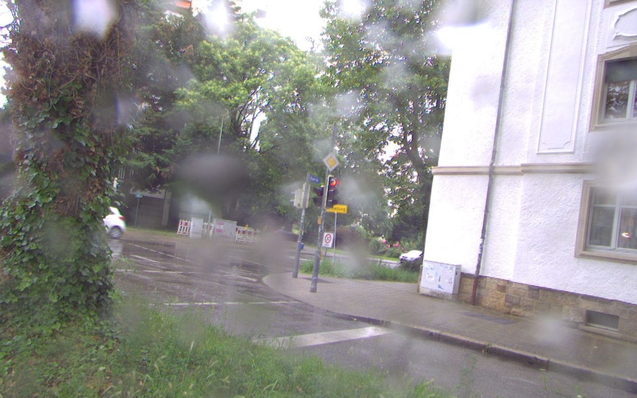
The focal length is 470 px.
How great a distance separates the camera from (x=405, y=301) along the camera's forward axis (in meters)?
12.6

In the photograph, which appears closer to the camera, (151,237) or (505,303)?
(505,303)

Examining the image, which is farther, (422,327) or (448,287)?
(448,287)

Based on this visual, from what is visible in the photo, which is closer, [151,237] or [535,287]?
[535,287]

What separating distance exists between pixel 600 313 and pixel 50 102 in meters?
11.7

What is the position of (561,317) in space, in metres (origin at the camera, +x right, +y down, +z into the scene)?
(5.92, 2.77, 11.32)

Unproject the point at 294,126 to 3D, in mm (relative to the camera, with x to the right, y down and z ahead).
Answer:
(-1814, -5210, 35886)

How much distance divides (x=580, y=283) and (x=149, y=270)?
10981mm

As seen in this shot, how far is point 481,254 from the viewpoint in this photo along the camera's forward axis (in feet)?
43.7

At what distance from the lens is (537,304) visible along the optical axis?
11.8 m

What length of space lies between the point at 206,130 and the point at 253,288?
22954 millimetres

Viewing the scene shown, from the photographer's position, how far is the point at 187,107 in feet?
107

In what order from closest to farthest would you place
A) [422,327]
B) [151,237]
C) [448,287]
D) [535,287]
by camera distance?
[422,327]
[535,287]
[448,287]
[151,237]

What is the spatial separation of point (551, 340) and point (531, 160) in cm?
496

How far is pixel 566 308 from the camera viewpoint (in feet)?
37.1

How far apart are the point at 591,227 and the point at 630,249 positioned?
36.6 inches

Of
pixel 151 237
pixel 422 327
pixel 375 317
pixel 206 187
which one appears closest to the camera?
pixel 422 327

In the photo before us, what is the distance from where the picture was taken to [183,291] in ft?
32.1

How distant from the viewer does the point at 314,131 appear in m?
37.0

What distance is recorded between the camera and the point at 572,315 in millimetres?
11155

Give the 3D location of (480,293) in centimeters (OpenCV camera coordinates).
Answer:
(461, 258, 1324)

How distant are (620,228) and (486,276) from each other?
3558 millimetres

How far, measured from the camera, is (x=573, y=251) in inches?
451
